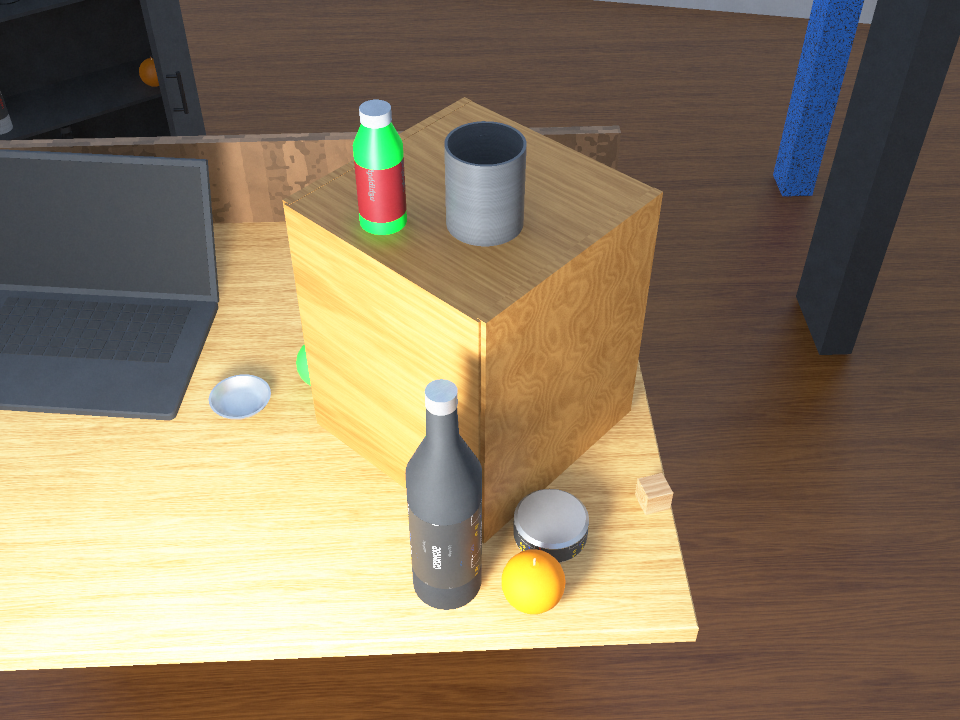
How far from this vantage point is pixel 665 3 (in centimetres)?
399.2

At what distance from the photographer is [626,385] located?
1315 millimetres

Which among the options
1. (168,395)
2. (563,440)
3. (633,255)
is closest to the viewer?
(633,255)

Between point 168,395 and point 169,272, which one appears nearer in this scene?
point 168,395

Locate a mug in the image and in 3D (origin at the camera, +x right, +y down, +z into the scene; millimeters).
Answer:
[485, 189], at (5, -163, 1017)

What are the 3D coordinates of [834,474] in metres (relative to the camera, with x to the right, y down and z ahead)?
(0.788, 0.254, 2.369)

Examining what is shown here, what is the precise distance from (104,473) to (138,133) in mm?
2142

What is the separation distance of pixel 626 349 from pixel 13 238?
0.86 meters

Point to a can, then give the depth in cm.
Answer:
[551,523], 119.5 cm

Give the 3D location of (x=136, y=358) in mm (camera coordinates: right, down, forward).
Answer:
(-456, -2, 1416)

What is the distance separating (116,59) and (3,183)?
1725 mm

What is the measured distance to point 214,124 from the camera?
3400 mm

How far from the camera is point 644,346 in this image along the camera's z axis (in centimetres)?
266.5

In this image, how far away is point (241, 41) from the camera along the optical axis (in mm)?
3794

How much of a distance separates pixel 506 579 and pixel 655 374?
153.3 centimetres

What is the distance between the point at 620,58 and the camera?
3.71 m

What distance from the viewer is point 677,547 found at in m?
1.22

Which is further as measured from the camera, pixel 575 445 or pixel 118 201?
pixel 118 201

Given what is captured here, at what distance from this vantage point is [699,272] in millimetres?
2874
